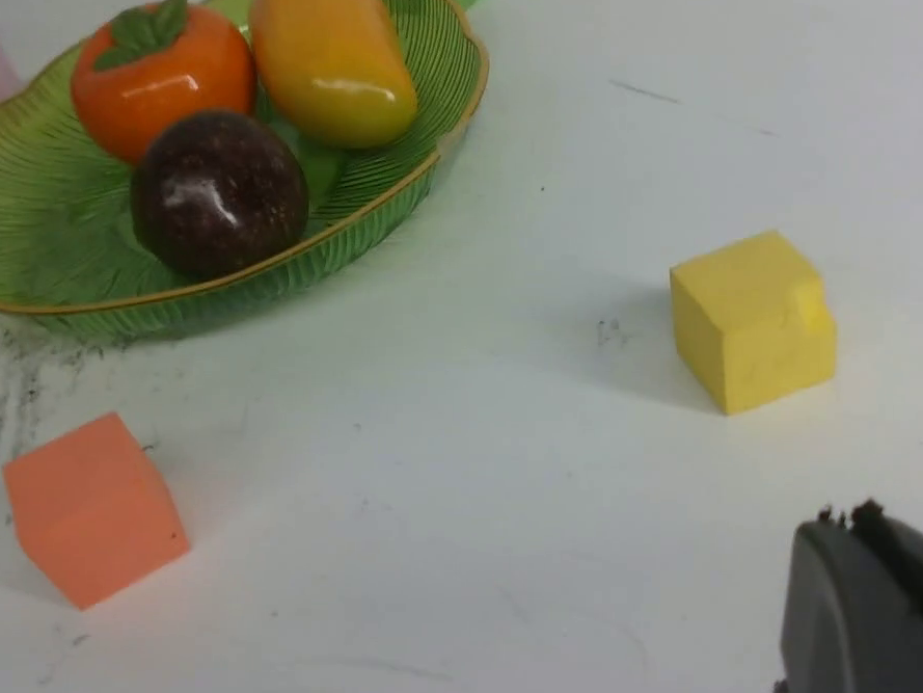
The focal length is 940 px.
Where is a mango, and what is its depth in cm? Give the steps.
Location: (329, 58)
Opposite edges: (261, 80), (397, 36)
Size in pixels = √((397 − 261)² + (80 − 36)²) = 143 px
True size ≈ 6.2 cm
Distance = focal length × true size / size in pixels = 940 × 6.2 / 143 = 40.8 cm
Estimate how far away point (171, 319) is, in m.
0.340
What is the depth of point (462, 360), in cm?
32.1
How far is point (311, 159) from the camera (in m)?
0.429
